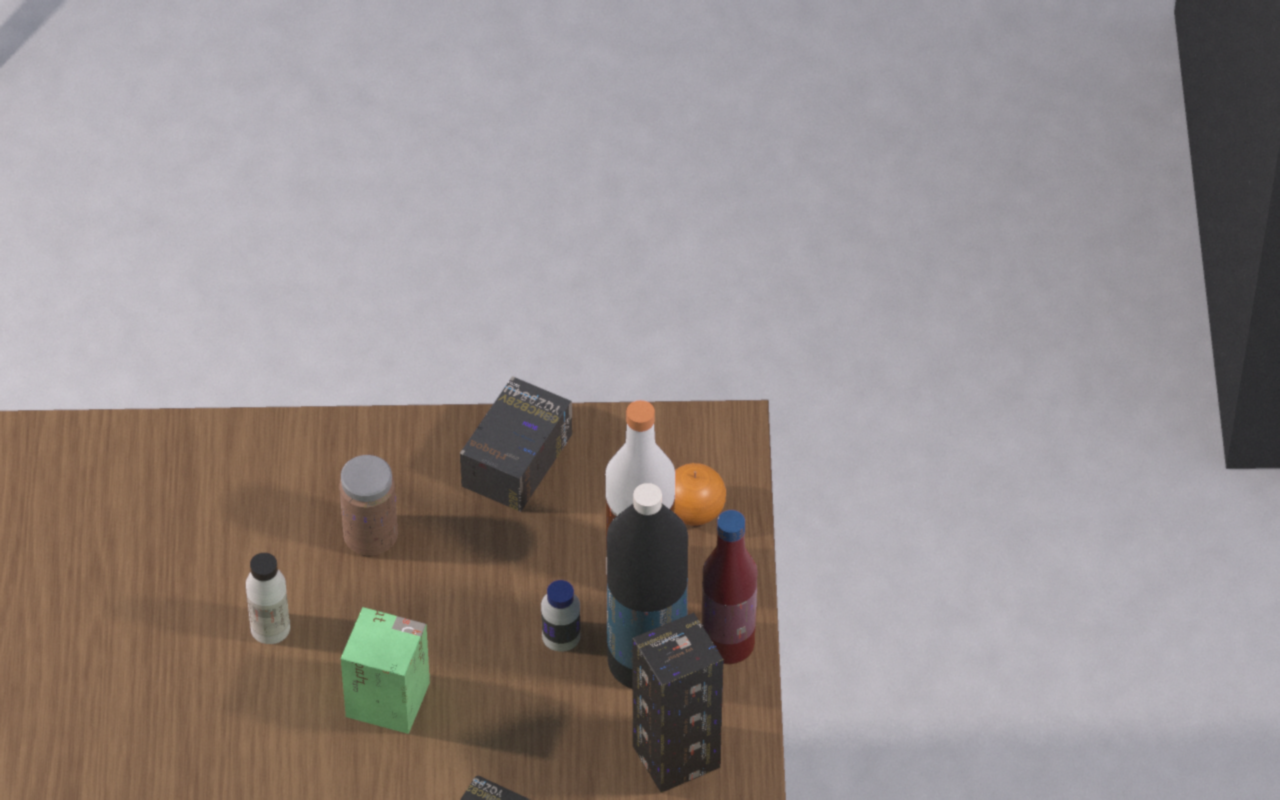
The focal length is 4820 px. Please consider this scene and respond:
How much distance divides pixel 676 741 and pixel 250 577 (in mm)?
511

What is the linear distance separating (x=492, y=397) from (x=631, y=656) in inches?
52.99

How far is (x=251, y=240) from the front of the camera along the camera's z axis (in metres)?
6.752

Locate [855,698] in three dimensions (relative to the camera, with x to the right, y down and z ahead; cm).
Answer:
(28.1, 38.9, 629.0)

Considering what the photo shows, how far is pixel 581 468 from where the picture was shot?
5519mm

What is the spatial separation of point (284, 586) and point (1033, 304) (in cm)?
169.6

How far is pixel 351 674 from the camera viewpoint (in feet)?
17.192

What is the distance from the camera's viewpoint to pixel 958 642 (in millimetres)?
6344

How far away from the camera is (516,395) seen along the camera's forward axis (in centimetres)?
550.0

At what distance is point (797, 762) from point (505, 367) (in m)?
0.751

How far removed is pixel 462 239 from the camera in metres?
6.754

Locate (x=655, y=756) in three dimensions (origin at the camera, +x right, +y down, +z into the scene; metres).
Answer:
(0.017, 0.386, 5.217)

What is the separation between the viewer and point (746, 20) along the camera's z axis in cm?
700.1

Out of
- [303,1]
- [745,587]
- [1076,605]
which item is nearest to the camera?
[745,587]

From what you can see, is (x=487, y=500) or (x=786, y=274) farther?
(x=786, y=274)

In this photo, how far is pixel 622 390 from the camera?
6594mm

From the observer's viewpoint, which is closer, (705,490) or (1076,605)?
(705,490)

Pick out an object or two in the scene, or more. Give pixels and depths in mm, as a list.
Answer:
- box (677, 702): 5126 mm
- bottle (267, 600): 5305 mm
